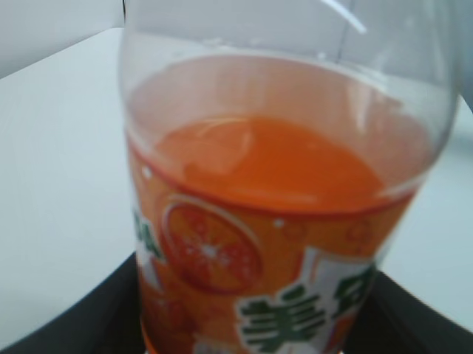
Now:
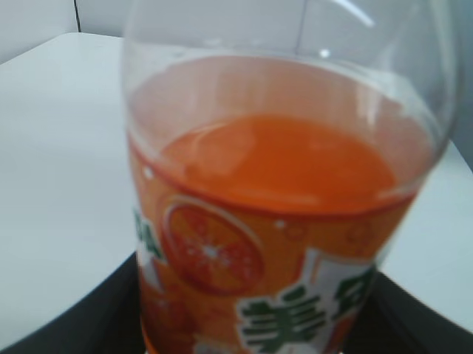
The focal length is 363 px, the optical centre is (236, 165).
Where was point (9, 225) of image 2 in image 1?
[55, 210]
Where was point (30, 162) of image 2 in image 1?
[76, 151]
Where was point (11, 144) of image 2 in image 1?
[59, 133]
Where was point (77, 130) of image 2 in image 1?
[121, 123]
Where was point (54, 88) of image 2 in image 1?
[100, 81]
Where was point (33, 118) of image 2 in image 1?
[80, 109]
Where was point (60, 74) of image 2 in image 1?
[106, 68]
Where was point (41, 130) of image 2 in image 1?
[87, 121]
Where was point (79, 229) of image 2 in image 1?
[120, 219]
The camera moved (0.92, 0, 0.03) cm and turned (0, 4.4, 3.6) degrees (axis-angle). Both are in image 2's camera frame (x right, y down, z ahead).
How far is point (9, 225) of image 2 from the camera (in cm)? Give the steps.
Match in image 1: (55, 210)
Lens distortion: small
Corrected for the turn = (55, 210) rotated by (0, -4.4, -3.6) degrees = (22, 225)
Shift in x = 22 − 9 = 13 px
Pixels from centre = 22 − 236 = -214 px
Depth = (focal length × move right − pixels from centre × move ahead) / shift = (363 × 0.92 − (-214) × 0.03) / 13 = (333.96 − (-6.42)) / 13 = 340.38 / 13 = 26.2 cm
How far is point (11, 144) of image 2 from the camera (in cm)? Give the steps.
Match in image 1: (59, 133)
Lens distortion: small
Corrected for the turn = (59, 133) rotated by (0, -4.4, -3.6) degrees = (21, 144)
Shift in x = 21 − 11 = 10 px
Pixels from centre = 21 − 236 = -215 px
Depth = (focal length × move right − pixels from centre × move ahead) / shift = (363 × 0.92 − (-215) × 0.03) / 10 = (333.96 − (-6.45)) / 10 = 340.41 / 10 = 34.0 cm
